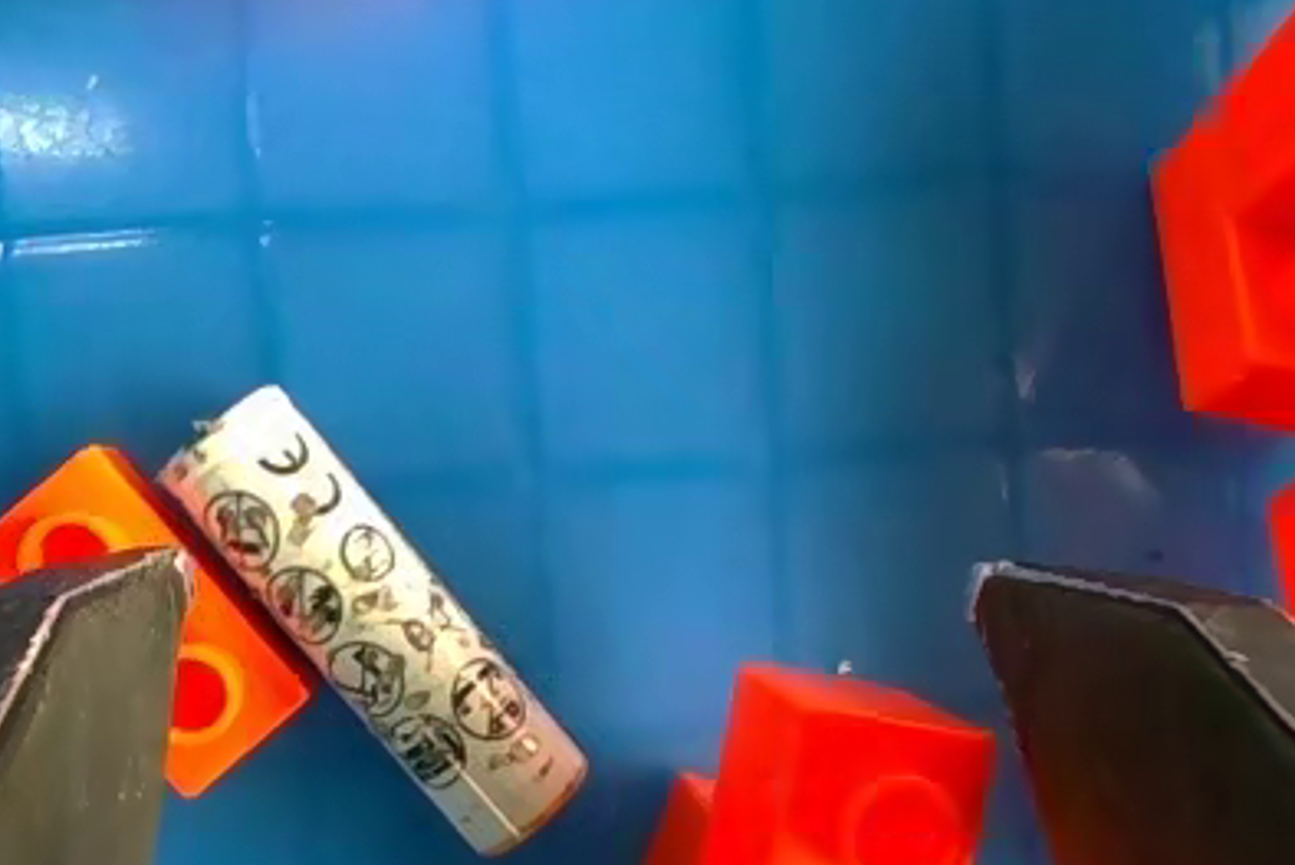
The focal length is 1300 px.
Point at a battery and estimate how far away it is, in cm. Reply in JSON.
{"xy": [281, 504], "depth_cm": 12.3}
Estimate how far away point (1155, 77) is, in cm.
13.6
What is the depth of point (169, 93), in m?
0.129
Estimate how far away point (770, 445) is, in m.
0.133
